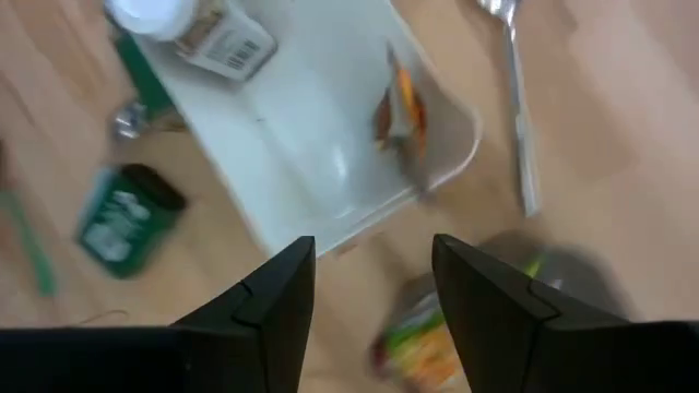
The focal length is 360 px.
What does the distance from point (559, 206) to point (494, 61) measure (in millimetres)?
114

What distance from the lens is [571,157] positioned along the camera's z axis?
248mm

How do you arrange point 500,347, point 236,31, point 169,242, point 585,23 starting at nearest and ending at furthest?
point 500,347
point 236,31
point 585,23
point 169,242

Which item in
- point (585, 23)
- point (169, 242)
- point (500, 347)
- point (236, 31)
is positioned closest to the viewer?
point (500, 347)

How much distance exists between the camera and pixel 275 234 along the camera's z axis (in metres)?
0.213

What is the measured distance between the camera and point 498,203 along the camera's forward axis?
10.25 inches

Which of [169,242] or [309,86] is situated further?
[169,242]

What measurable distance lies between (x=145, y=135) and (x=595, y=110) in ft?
1.157

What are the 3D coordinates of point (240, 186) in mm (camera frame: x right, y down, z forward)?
(-66, -5, 218)

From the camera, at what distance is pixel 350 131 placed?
0.889 feet

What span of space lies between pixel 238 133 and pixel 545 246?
0.788ft

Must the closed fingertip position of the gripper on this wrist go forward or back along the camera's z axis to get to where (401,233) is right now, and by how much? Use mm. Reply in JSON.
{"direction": "forward", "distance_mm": 166}

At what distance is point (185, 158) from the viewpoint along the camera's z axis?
0.302 meters

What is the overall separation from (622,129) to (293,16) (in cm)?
24.9

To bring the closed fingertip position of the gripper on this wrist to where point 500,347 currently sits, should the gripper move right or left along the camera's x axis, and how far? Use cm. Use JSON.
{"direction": "right", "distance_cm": 2.2}

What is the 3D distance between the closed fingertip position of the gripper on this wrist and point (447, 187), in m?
0.171

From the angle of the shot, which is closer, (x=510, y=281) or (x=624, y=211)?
(x=510, y=281)

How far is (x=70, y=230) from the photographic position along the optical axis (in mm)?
332

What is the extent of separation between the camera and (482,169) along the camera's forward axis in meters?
0.260

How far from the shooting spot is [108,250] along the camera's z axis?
0.291m

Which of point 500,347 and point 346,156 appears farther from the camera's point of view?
point 346,156

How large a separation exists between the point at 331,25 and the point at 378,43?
1.51 inches

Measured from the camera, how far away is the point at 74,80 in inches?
12.33

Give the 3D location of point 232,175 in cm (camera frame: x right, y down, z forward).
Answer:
(-7.0, -1.1, 21.6)

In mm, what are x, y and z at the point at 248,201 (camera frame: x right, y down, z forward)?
(-59, 4, 213)

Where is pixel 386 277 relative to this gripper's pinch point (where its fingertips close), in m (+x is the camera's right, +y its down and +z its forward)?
(0.020, 0.048, 0.172)

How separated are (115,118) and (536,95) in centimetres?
34.2
